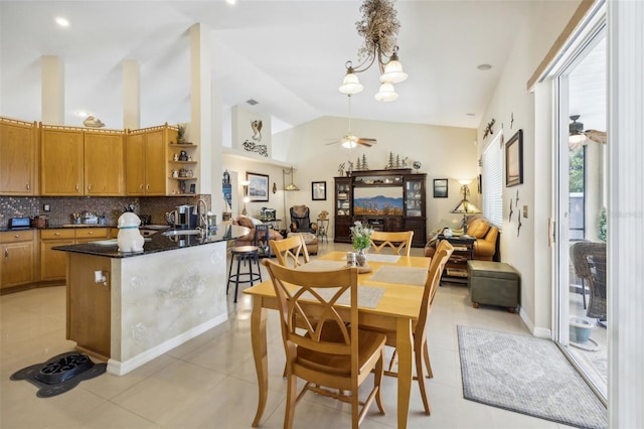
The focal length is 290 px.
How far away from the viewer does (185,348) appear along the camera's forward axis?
2.49 m

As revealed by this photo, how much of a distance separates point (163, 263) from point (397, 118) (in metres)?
7.15

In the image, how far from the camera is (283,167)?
984 cm

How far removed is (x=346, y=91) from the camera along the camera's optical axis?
3.01 metres

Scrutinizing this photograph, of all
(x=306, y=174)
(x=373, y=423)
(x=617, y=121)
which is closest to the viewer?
(x=617, y=121)

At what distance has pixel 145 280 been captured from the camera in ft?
7.47

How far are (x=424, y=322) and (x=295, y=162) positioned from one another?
894 cm

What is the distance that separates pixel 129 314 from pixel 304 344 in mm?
1557

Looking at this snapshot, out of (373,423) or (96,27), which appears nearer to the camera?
(373,423)

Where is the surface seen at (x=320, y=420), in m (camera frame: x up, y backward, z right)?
(-1.19, -1.67, -0.01)

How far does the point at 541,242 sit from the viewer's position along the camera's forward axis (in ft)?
8.54

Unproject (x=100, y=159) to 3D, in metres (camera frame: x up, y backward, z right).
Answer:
(0.89, -4.68, -3.59)

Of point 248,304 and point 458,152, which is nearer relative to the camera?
point 248,304

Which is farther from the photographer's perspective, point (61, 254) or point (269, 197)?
point (269, 197)

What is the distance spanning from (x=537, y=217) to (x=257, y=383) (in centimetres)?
274

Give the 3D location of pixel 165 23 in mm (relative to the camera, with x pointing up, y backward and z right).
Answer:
(2633, -3992, -2161)

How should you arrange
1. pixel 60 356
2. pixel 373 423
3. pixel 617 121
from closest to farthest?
pixel 617 121, pixel 373 423, pixel 60 356

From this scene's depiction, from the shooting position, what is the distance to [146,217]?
506cm

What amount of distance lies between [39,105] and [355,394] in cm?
739

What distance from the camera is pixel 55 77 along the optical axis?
4.40m

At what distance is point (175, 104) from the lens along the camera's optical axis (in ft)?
21.7

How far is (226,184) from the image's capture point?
7535 millimetres

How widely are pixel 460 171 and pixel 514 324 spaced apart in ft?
19.3
